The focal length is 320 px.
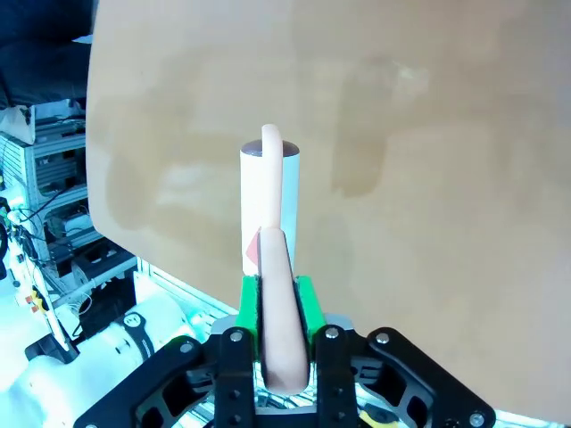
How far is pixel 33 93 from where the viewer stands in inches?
30.97

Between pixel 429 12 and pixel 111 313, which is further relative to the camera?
pixel 111 313

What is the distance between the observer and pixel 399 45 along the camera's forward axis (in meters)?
0.281

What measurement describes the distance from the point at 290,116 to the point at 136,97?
28.5 centimetres

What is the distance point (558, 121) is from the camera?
0.225 m

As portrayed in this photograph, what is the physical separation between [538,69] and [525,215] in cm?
15.1

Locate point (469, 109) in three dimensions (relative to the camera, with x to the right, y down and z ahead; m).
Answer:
(0.179, -0.108, 0.268)

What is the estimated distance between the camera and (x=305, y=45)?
1.065 ft

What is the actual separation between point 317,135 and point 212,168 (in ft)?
0.524

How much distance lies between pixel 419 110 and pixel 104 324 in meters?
1.879

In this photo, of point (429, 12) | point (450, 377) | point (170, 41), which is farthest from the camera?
point (170, 41)

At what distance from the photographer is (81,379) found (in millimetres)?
441

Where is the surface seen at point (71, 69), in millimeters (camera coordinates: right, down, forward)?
(-725, -508, 838)

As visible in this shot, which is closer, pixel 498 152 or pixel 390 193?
pixel 498 152

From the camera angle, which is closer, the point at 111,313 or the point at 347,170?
the point at 347,170

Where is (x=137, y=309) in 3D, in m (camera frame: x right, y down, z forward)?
(-0.328, 0.201, 0.648)

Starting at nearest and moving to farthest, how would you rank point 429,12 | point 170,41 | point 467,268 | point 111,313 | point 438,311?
1. point 429,12
2. point 467,268
3. point 438,311
4. point 170,41
5. point 111,313

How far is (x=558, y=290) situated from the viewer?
0.871 feet

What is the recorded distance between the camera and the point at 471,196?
293 millimetres

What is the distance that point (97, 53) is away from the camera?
1.601 feet

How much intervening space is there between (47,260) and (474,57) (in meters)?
1.756

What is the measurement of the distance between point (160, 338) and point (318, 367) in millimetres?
627

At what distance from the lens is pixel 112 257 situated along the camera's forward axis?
1.902 metres
